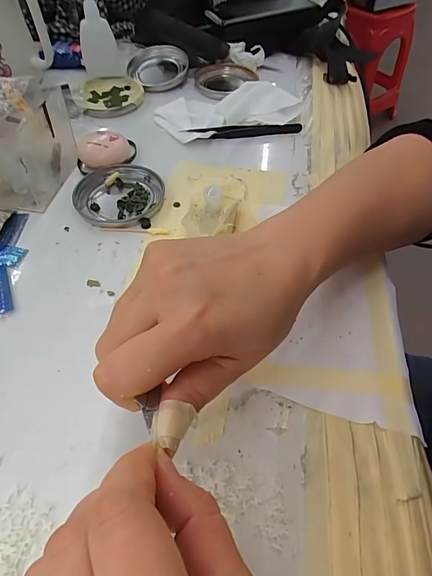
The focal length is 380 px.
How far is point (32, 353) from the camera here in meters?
0.253

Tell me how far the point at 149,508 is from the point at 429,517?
16.3 cm

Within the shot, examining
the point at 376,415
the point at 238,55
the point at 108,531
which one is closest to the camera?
the point at 108,531

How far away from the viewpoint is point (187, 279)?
165mm

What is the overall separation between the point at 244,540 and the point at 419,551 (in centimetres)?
8.4

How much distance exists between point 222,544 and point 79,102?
1.492 feet

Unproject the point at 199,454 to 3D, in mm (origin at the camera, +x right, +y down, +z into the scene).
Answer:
(-9, 94, 215)

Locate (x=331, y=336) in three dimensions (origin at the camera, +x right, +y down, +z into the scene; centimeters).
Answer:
(8.0, 3.3, 26.3)

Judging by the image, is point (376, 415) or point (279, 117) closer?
point (376, 415)

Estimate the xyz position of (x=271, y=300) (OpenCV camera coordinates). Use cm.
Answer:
(2.6, 0.6, 17.9)

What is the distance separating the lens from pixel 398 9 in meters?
1.651

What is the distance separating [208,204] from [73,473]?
0.193 metres

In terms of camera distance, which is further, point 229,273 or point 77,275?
point 77,275

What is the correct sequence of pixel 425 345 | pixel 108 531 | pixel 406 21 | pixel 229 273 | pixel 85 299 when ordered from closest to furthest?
pixel 108 531 → pixel 229 273 → pixel 85 299 → pixel 425 345 → pixel 406 21

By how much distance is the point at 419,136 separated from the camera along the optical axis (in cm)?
29.5

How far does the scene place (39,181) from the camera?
1.095ft

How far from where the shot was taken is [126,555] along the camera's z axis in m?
0.095

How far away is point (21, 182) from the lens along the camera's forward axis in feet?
1.029

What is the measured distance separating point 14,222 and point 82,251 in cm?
7.5

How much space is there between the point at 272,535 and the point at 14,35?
21.22 inches

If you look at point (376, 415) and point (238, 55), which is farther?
point (238, 55)

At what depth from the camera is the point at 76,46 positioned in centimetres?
52.0

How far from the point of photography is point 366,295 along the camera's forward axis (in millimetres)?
288
